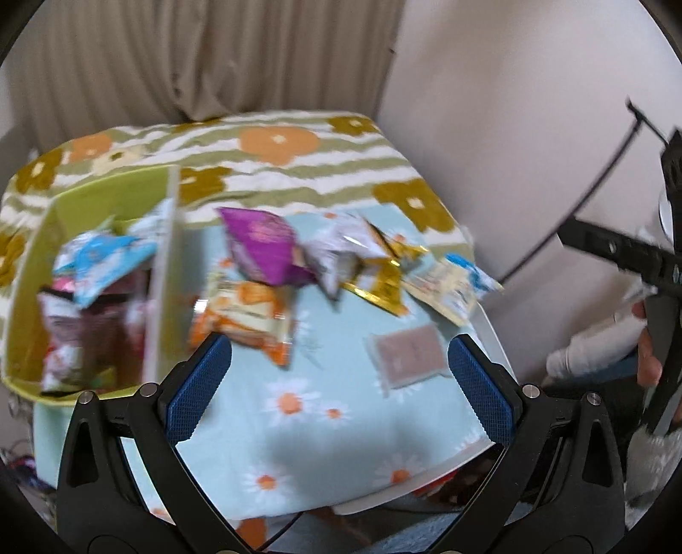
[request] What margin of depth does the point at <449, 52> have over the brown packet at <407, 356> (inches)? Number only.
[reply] 14.7
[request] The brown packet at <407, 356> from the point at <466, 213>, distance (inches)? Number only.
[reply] 28.1
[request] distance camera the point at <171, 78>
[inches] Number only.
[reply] 29.0
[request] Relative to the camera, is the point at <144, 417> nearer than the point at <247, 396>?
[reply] yes
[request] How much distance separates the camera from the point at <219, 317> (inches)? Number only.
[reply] 10.5
